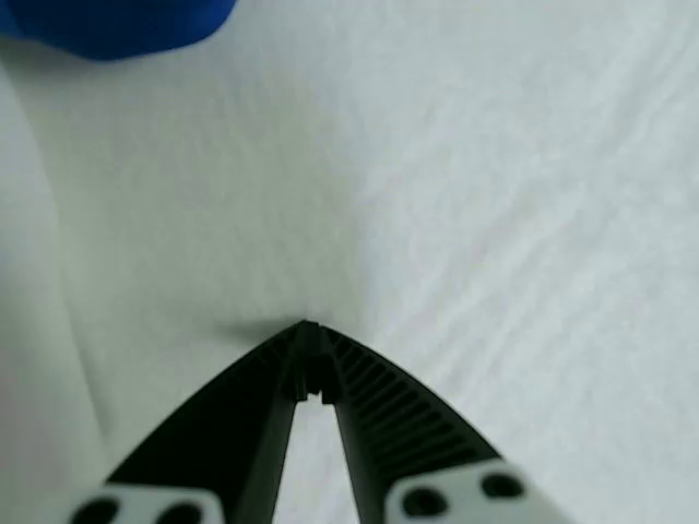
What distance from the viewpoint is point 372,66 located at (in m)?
0.116

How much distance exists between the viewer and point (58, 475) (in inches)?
5.15

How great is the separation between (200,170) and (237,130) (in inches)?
0.52

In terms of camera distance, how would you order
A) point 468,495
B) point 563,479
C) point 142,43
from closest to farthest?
1. point 468,495
2. point 142,43
3. point 563,479

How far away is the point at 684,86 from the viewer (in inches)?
4.63

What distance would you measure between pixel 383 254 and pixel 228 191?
0.041 meters

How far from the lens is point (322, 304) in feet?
0.411

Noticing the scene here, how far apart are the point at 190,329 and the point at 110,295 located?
21 millimetres

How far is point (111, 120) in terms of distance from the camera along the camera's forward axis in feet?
0.382

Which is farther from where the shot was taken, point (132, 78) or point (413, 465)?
point (132, 78)

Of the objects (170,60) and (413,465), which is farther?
(170,60)

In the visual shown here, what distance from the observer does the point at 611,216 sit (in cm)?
12.3

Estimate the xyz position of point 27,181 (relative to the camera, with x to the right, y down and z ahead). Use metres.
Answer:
(-0.077, -0.020, 0.118)

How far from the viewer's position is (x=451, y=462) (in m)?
0.083

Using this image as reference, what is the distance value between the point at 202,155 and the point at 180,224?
0.69 inches

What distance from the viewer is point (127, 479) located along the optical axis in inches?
3.06

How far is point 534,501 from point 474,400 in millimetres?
57

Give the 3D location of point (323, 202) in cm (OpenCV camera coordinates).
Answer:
(-0.6, -1.5, 12.1)

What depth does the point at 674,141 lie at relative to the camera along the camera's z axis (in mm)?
120

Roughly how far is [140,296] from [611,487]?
0.135 meters

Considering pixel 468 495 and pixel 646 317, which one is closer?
pixel 468 495

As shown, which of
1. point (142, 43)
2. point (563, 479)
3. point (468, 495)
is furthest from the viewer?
point (563, 479)

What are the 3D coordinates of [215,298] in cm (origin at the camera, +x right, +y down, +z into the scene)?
(-3.4, 0.9, 12.4)
